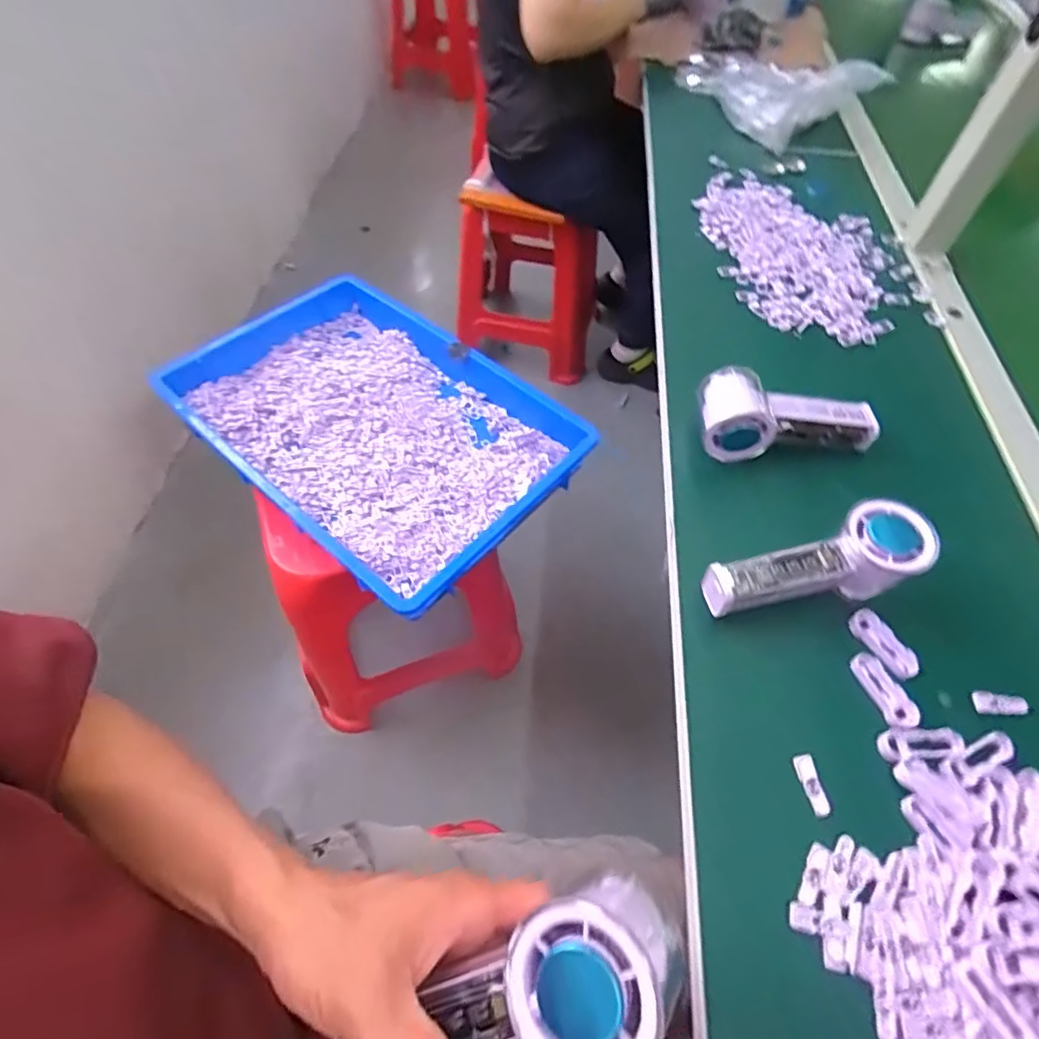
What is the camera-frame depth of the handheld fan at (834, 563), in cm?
41.4
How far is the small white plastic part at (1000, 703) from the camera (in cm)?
39.0
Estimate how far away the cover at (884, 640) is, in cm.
40.8
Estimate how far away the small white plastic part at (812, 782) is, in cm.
36.1
